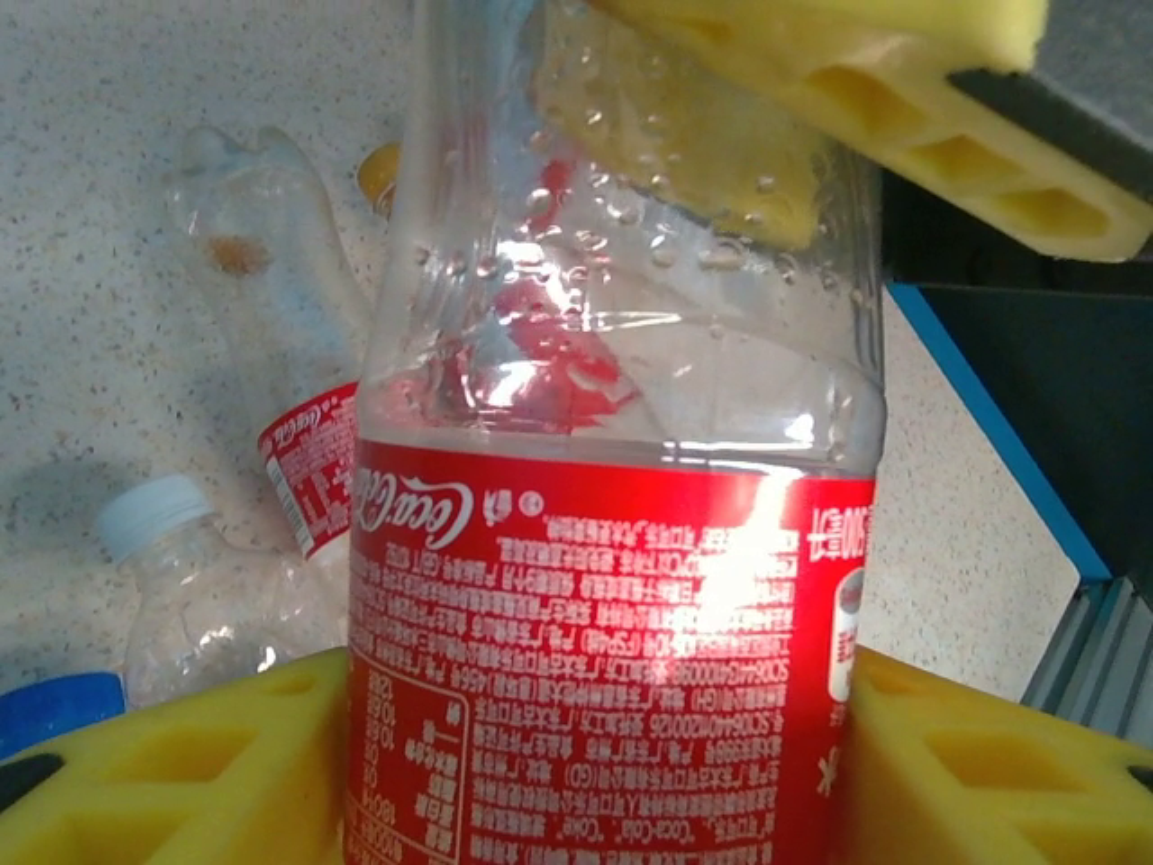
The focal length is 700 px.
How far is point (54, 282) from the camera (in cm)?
25.8
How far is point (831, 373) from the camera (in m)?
0.07
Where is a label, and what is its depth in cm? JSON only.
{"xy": [602, 653], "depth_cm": 6.0}
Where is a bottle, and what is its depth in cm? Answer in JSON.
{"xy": [622, 397], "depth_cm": 6.2}
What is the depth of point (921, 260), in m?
0.13
